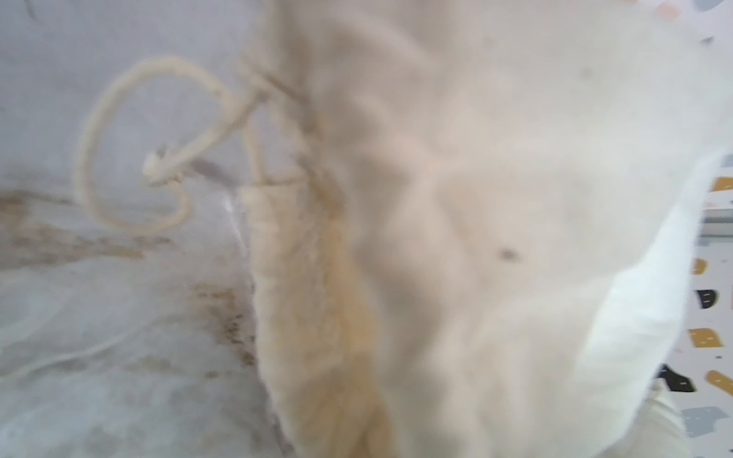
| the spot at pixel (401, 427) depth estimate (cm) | 9.0 |
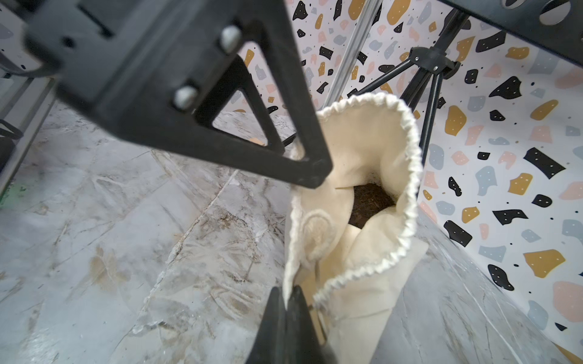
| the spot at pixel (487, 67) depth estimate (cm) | 41.1 |
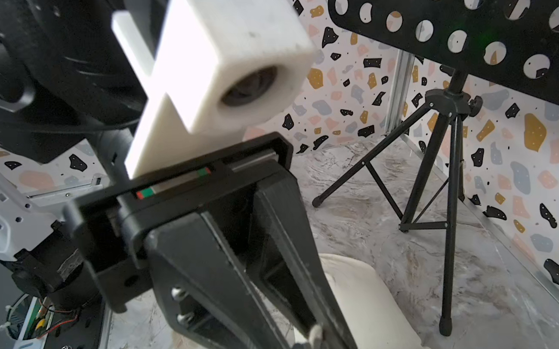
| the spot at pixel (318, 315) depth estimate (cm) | 11.5 |
